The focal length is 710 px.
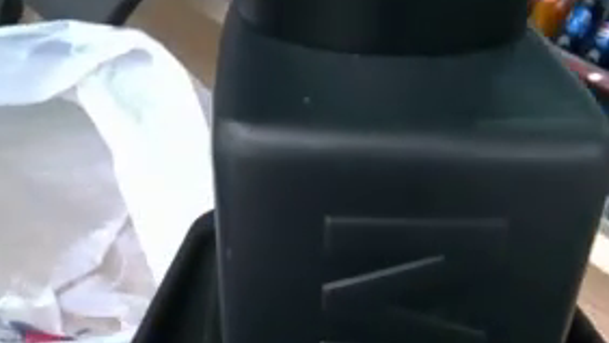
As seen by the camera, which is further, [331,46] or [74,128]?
[74,128]

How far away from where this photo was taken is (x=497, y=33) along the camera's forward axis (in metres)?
0.068

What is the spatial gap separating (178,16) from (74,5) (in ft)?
0.514

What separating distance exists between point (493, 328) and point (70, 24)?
0.400 m

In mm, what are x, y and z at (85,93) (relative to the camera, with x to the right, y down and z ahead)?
(-129, -45, 424)

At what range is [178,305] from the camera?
0.096 meters

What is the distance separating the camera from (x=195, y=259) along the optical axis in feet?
0.344

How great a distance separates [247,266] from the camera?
62 millimetres

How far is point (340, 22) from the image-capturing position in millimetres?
65

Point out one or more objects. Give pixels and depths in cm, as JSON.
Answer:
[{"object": "pump bottle", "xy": [400, 253], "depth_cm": 6.1}]

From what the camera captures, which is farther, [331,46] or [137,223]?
[137,223]

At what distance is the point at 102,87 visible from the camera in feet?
1.379

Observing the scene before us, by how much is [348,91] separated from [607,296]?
525 millimetres

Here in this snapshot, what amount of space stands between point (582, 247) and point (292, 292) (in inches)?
1.01

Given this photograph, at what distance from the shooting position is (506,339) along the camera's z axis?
0.065 m

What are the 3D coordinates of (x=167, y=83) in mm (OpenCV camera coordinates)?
(-77, -49, 405)

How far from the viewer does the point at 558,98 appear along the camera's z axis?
6.1cm
